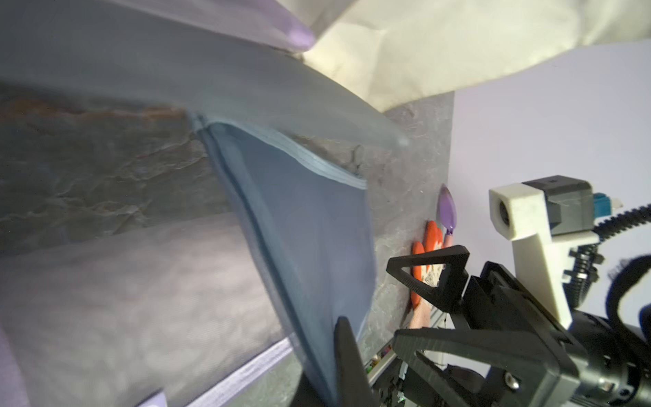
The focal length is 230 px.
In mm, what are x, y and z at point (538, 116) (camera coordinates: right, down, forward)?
(487, -186, 525)

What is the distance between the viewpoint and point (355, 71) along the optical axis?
0.741ft

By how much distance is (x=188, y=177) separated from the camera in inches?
5.48

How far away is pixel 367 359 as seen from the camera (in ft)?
1.085

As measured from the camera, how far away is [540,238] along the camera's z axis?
13.9 cm

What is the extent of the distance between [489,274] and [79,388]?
10.57 inches

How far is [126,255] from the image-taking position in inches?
4.76

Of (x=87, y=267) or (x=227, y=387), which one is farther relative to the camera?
(x=227, y=387)

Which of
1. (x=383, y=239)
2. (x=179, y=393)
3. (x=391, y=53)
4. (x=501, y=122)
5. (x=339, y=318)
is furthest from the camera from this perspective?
(x=501, y=122)

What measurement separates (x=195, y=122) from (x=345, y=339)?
0.135m

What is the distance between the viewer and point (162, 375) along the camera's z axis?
13.8 centimetres

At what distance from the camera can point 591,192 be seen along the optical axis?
0.125 metres

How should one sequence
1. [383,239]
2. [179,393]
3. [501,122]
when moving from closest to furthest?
[179,393], [383,239], [501,122]

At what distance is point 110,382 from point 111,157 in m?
0.107

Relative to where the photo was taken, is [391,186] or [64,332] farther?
[391,186]

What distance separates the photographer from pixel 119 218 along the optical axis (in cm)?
11.7

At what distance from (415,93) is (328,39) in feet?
0.316

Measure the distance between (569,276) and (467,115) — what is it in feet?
1.895

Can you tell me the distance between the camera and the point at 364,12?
0.175 meters

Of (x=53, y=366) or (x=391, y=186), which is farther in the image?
(x=391, y=186)

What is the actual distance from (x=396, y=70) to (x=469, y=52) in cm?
5.8

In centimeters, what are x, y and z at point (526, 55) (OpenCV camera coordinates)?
(14.6, -10.0, 16.6)

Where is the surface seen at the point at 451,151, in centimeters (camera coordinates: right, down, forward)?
(34.3, -13.1, 62.7)
